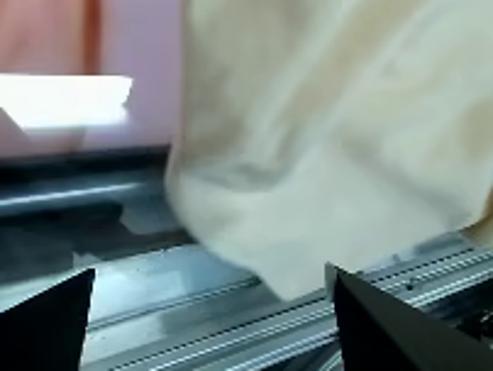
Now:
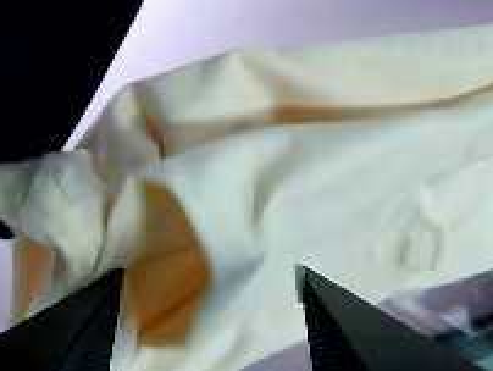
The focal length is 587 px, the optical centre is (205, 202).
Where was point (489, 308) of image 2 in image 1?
out of view
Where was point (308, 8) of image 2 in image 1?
out of view
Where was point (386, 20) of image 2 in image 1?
out of view
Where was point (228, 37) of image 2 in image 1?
out of view
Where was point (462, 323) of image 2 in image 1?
out of view
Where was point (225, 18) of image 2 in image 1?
out of view
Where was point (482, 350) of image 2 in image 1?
out of view
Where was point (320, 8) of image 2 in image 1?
out of view
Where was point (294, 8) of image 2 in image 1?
out of view
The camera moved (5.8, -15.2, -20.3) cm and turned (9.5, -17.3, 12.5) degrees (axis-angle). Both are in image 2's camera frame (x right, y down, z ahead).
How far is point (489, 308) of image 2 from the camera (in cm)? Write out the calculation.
Match in image 1: out of view, so can't triangulate
Estimated depth ≈ 46.1 cm
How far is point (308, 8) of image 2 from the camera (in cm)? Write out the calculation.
Match in image 1: out of view, so can't triangulate
Estimated depth ≈ 21.7 cm
